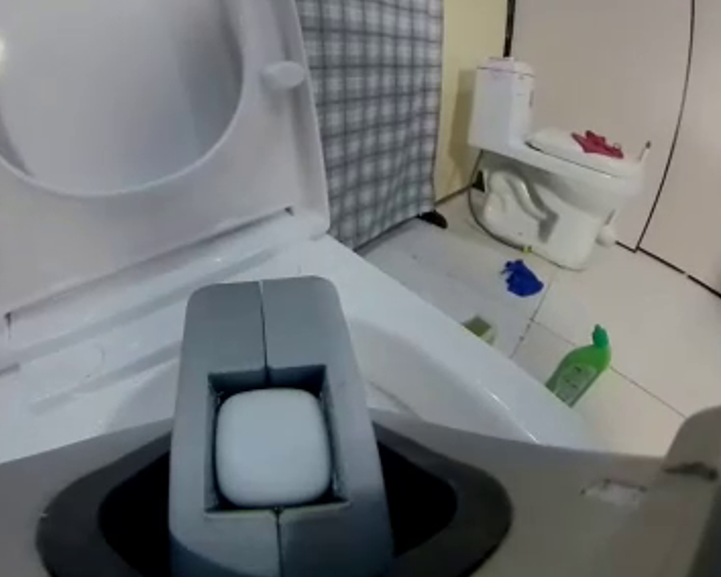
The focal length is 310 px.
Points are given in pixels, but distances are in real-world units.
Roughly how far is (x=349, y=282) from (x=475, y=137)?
105.7 cm

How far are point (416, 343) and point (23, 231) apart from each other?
307 millimetres

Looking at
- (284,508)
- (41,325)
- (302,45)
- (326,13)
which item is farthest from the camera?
(326,13)

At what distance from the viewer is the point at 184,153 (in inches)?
9.11

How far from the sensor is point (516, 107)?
3.182ft

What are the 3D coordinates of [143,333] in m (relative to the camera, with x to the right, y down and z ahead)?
(-0.162, 0.040, 0.197)

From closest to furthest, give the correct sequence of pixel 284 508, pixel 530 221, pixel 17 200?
pixel 284 508, pixel 17 200, pixel 530 221

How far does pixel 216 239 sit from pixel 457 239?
3.612 ft

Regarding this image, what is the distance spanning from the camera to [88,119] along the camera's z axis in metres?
0.159

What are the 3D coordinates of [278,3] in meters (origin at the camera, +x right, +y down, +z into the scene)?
(-0.055, -0.254, 0.199)

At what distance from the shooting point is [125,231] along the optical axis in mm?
183

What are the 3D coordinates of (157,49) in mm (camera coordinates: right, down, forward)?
(-165, -211, 178)

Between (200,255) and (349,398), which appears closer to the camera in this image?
(349,398)

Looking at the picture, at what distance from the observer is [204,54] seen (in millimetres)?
209

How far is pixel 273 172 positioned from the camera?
277 mm

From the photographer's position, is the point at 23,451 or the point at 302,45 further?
the point at 302,45

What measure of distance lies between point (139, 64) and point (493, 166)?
4.304 feet

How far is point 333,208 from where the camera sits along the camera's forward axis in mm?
814

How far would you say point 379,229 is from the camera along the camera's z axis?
1.060 metres

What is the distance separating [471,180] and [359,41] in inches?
44.15

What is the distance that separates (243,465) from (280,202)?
0.271 meters

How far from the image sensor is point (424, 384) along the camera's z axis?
0.833 feet
